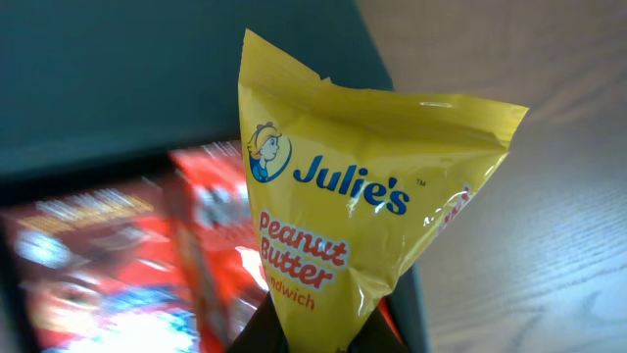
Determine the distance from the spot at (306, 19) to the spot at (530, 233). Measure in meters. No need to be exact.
0.28 metres
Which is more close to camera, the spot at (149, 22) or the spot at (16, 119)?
the spot at (16, 119)
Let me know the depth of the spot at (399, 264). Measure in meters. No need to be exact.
0.06 metres
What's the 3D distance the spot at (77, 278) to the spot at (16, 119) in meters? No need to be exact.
0.07 metres
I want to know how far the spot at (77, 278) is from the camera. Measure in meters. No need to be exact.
0.14 metres
